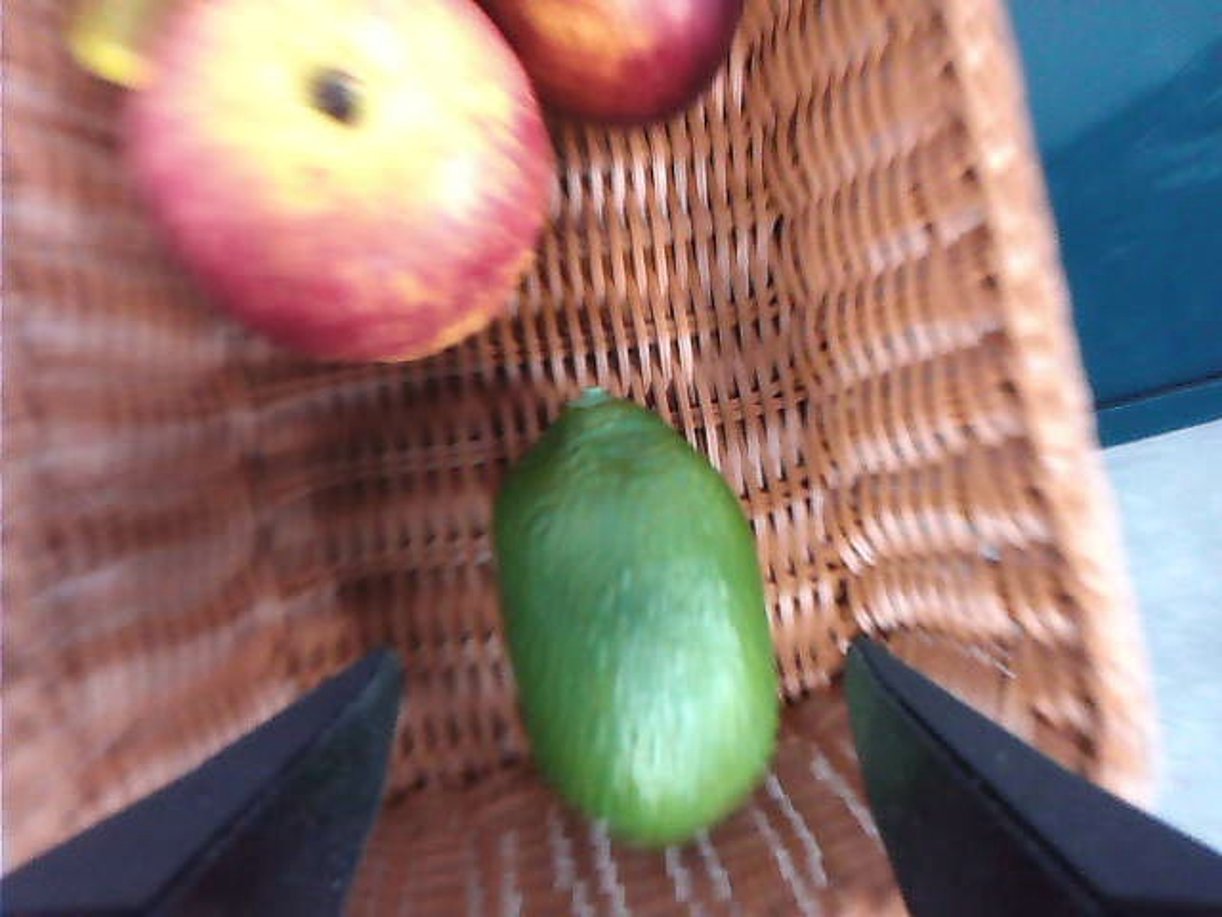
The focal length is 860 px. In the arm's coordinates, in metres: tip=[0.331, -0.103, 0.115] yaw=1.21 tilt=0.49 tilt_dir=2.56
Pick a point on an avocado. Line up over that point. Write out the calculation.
Avocado: at (636, 621)
Spot straight below the gripper: (611, 648)
Gap right in the image: about 0.005 m
Gap up in the image: about 0.005 m
Image right, in the arm's axes = (cos(yaw), sin(yaw)) = (cos(1.21), sin(1.21)) = (0.353, 0.936)
Image up, in the arm's axes = (-sin(yaw), cos(yaw)) = (-0.936, 0.353)
Move = gap right * image right + gap up * image up = 0.005 * (0.353, 0.936) + 0.005 * (-0.936, 0.353) = (-0.003, 0.006) m
New position = tip + move = (0.331, -0.103) + (-0.003, 0.006) = (0.328, -0.097) m
Distance to move = sqrt((-0.003)^2 + 0.006^2) = 0.007 m
Lined up before the move (within 0.02 m)? 0.007 < 0.02, so yes
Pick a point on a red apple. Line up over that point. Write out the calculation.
Red apple: at (335, 172)
Spot straight below the gripper: (611, 648)
Gap right in the image: about -0.046 m
Gap up in the image: about 0.076 m
Image right, in the arm's axes = (cos(yaw), sin(yaw)) = (cos(1.21), sin(1.21)) = (0.353, 0.936)
Image up, in the arm's axes = (-sin(yaw), cos(yaw)) = (-0.936, 0.353)
Move = gap right * image right + gap up * image up = -0.046 * (0.353, 0.936) + 0.076 * (-0.936, 0.353) = (-0.087, -0.016) m
New position = tip + move = (0.331, -0.103) + (-0.087, -0.016) = (0.244, -0.119) m
Distance to move = sqrt((-0.087)^2 + (-0.016)^2) = 0.088 m
Lined up before the move (within 0.02 m)? 0.088 >= 0.02, so no
